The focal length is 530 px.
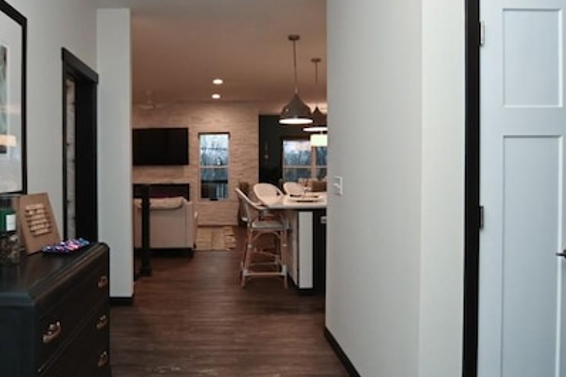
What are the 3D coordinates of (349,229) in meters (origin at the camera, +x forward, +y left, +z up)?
(3.33, -0.41, -0.26)

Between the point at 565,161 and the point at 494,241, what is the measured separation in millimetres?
445

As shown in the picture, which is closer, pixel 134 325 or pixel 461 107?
pixel 461 107

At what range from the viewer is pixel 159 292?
546 cm

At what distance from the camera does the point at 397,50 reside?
2.42 m

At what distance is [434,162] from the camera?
216 centimetres

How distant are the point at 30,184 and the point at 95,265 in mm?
761

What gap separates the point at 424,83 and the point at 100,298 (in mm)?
1889

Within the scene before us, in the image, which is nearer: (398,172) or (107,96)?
(398,172)

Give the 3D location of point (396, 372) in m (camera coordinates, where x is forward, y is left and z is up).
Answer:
(2.45, -0.51, -0.84)

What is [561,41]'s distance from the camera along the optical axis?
2.26m

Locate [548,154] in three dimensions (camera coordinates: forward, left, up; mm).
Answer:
(2259, -1092, 140)

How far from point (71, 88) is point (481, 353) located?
12.4ft

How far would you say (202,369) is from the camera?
3363 mm

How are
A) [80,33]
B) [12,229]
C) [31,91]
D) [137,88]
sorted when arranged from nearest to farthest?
[12,229] → [31,91] → [80,33] → [137,88]

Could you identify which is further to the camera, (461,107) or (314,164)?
(314,164)

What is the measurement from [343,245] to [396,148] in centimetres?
118

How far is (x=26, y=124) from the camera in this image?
9.51 feet

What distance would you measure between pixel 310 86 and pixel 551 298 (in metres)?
7.24

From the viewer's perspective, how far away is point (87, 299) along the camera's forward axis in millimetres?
2444

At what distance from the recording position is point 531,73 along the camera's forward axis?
7.36 feet

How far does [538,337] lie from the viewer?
228 cm

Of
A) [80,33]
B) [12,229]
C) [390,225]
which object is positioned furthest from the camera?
[80,33]
